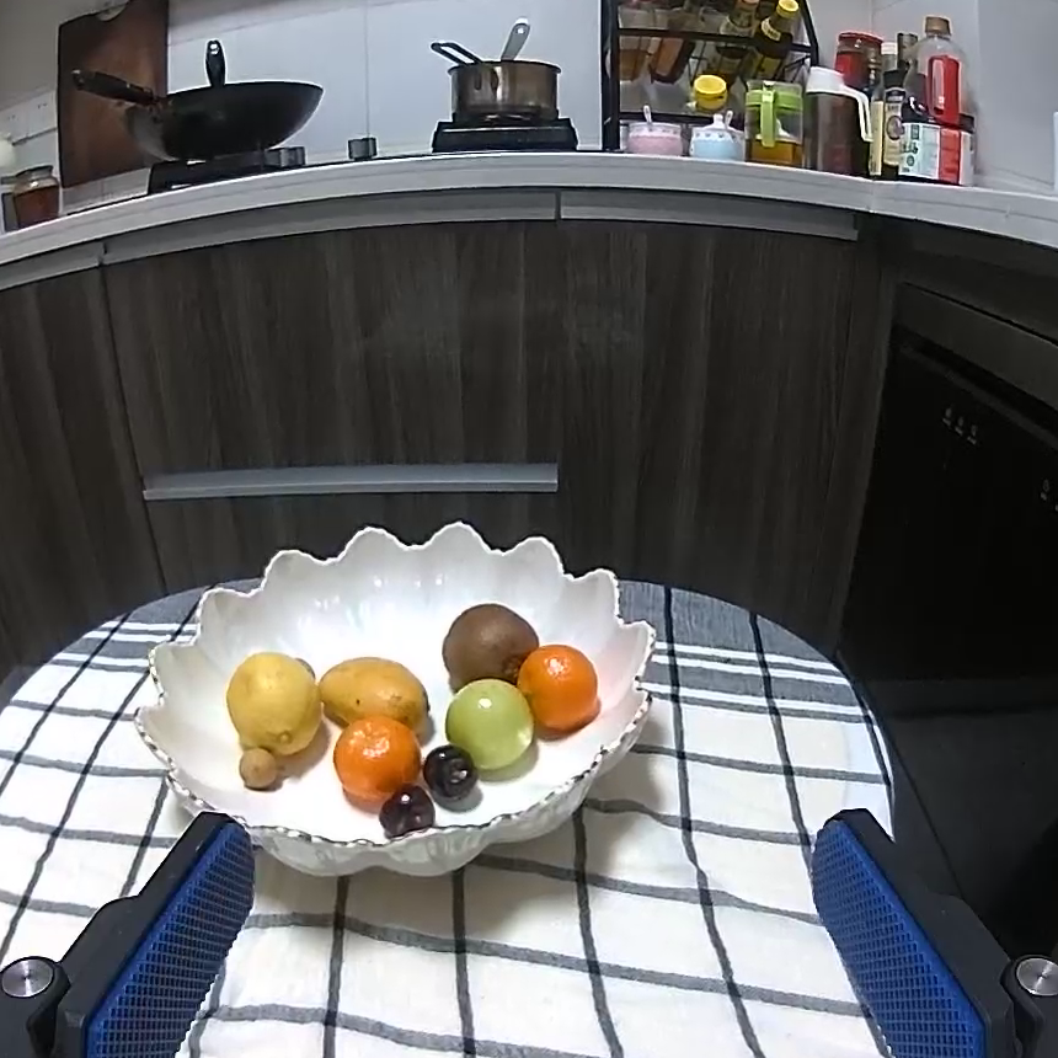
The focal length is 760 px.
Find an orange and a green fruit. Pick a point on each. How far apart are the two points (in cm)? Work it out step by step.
Orange: pixel (557, 678), depth ≈ 41.5 cm
Green fruit: pixel (490, 722), depth ≈ 39.6 cm
Difference across the image ≈ 4.2 cm
Depth difference = 41.5 − 39.6 = 1.9 cm
Distance = √(difference across the image² + depth difference²) = √(4.2² + 1.9²) = 4.6 cm
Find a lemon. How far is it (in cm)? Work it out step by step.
Pixel: (271, 694)
Edge pixels: (273, 653), (273, 753)
Size in pixels = 753 − 653 = 100 px
Real size ≈ 5.6 cm
Distance from the camera = focal length × real size / size in pixels = 760 × 5.6 / 100 = 42.6 cm
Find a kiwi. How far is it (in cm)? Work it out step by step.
Pixel: (490, 639)
Edge pixels: (443, 649), (538, 638)
Size in pixels = √((538 − 443)² + (649 − 638)²) = 96 px
Real size ≈ 5.7 cm
Distance from the camera = focal length × real size / size in pixels = 760 × 5.7 / 96 = 45.1 cm
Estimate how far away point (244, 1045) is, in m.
0.269
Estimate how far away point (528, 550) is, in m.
0.512
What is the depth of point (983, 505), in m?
0.622
